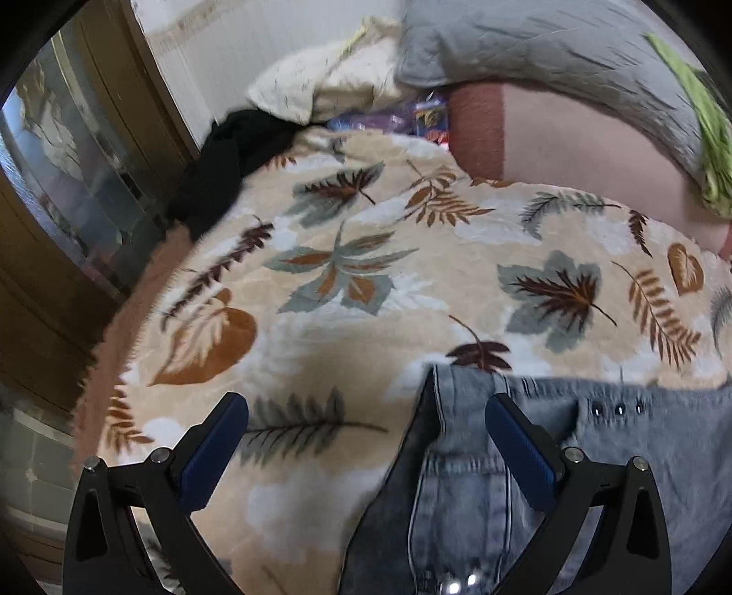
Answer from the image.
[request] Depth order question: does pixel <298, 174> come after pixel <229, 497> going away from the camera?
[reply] Yep
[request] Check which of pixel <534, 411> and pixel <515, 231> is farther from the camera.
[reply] Pixel <515, 231>
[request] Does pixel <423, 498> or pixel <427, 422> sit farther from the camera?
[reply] Pixel <427, 422>
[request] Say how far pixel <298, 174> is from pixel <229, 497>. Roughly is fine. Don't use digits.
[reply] Four hundred eighty-seven millimetres
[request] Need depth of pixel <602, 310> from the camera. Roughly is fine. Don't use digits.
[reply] Two hundred forty millimetres
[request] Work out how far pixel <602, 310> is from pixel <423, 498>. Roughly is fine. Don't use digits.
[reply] Two hundred eighty-one millimetres
